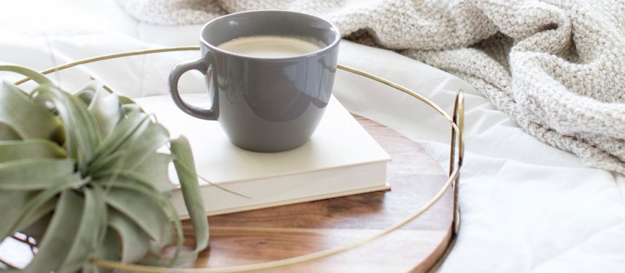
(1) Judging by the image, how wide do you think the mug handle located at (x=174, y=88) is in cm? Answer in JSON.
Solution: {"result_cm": 3.1}
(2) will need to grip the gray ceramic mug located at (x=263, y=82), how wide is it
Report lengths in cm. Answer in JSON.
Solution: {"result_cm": 11.9}
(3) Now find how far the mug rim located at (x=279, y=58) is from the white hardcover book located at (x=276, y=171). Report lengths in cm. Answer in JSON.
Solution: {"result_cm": 8.4}
